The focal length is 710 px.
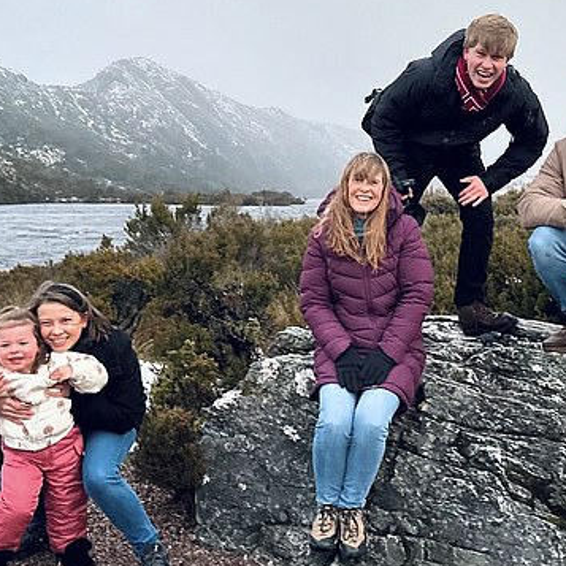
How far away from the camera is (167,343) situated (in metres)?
6.11

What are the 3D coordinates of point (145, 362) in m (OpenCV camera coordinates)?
(-1.31, 0.75, 6.92)

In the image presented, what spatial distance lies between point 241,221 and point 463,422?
6.34m

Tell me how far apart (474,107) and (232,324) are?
301cm

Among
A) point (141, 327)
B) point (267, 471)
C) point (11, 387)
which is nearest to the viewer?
point (11, 387)

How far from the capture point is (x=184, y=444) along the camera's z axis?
14.3 ft

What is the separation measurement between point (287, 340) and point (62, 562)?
1.95m

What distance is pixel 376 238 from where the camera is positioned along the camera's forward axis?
3.76 meters

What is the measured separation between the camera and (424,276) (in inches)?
150

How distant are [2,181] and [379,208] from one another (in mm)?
65312

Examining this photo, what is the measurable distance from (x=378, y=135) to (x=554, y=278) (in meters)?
1.37

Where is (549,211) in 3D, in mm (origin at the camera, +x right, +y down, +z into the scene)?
(1541, -413, 4017)

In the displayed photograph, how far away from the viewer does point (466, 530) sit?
3.64 m

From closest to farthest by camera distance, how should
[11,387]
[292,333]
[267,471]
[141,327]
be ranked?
[11,387]
[267,471]
[292,333]
[141,327]

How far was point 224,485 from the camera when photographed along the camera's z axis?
410cm

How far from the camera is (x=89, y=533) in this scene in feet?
13.5

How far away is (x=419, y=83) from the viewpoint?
4039 millimetres

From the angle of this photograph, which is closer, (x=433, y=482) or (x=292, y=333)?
(x=433, y=482)

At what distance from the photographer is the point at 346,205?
3799 millimetres

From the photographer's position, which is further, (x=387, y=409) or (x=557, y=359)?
(x=557, y=359)

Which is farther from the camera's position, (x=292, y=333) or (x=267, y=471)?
(x=292, y=333)

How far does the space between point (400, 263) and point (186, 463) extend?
176 cm

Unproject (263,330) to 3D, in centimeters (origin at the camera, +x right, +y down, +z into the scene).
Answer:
(-15, 40, 600)
